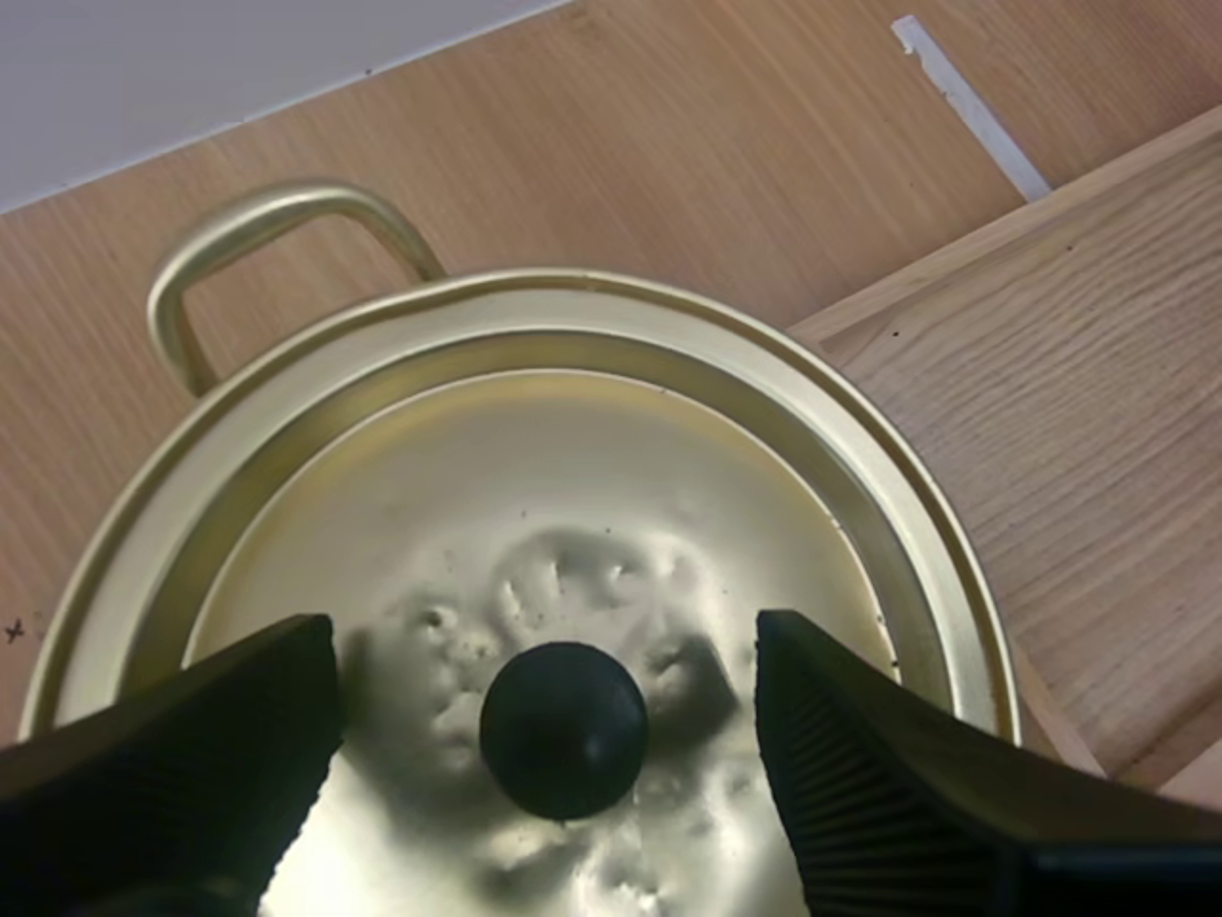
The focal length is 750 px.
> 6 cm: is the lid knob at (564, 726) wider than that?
no
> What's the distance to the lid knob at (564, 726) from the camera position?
10.4 cm
